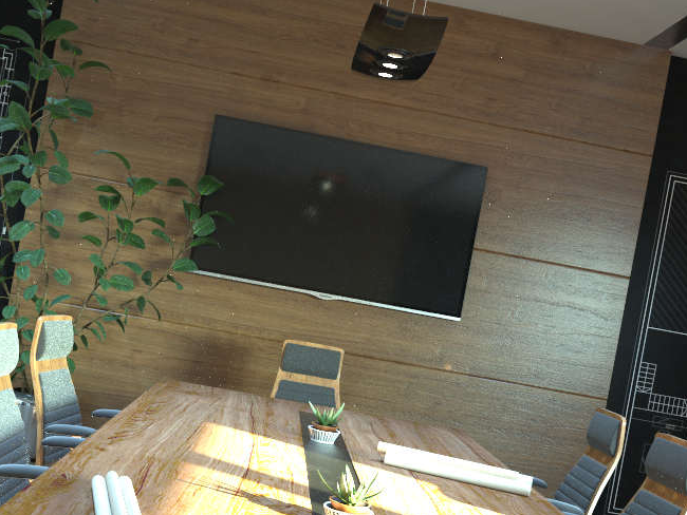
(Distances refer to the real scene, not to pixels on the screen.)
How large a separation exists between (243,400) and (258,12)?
318 centimetres

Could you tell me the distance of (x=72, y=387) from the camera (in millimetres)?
4568

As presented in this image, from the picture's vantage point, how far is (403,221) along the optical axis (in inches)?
271

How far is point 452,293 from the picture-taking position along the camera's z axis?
6.90 m

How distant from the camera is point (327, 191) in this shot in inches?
270

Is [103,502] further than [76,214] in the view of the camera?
No

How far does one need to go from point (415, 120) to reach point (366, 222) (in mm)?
846

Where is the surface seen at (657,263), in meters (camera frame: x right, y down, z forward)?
(2.41, 0.05, 7.17)

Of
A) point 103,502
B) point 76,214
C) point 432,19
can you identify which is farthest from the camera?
point 76,214

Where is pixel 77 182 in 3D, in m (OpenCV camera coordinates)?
(-1.92, -0.54, 6.81)

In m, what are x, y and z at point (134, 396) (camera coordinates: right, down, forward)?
(-1.52, 1.01, 6.79)

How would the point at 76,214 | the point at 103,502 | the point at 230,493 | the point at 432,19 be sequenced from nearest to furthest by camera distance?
the point at 103,502 < the point at 230,493 < the point at 432,19 < the point at 76,214

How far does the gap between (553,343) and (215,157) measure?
112 inches

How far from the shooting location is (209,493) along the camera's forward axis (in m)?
2.80

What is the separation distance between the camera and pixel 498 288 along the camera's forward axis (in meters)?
6.99

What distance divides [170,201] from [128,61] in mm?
1050

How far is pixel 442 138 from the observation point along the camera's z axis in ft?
22.9

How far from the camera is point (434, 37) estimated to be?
3876 mm

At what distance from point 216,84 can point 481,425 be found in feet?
10.5

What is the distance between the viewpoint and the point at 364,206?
22.5ft

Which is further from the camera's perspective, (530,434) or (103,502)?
(530,434)

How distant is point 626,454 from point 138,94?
454 centimetres
